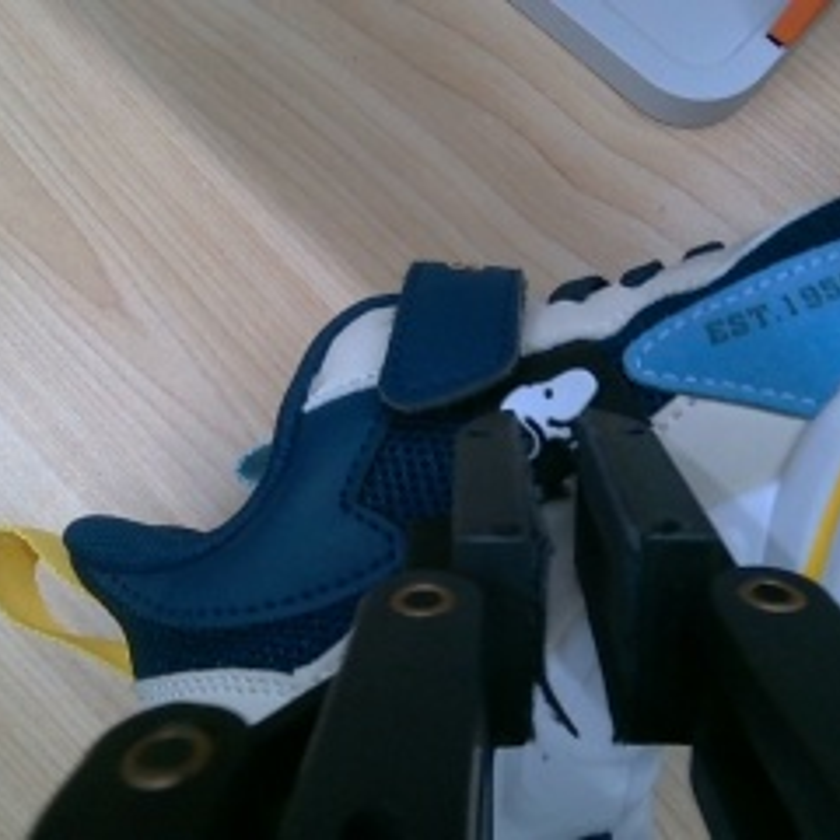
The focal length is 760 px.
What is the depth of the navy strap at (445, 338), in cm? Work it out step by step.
Physical size ≈ 1.8 cm
Edges: (393, 335), (519, 344)
Size in pixels = sqrt((519 - 393)^2 + (344 - 335)^2) = 126 px
Depth = focal length * physical size / size in pixels = 760 * 1.8 / 126 = 10.9 cm
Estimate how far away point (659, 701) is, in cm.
7.5
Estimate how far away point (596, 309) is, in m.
0.11
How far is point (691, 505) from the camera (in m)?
0.08
